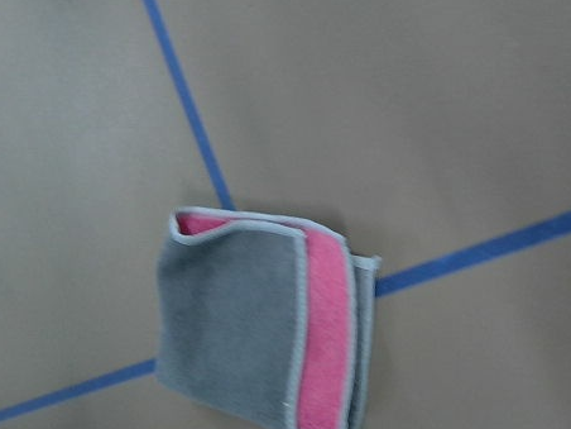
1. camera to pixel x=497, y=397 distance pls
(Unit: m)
0.302
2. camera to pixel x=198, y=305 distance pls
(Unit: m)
0.394
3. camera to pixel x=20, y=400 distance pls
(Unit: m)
0.541
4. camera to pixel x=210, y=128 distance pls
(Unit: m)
0.399
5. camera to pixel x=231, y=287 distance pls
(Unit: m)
0.376
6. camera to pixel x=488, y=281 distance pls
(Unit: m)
0.300
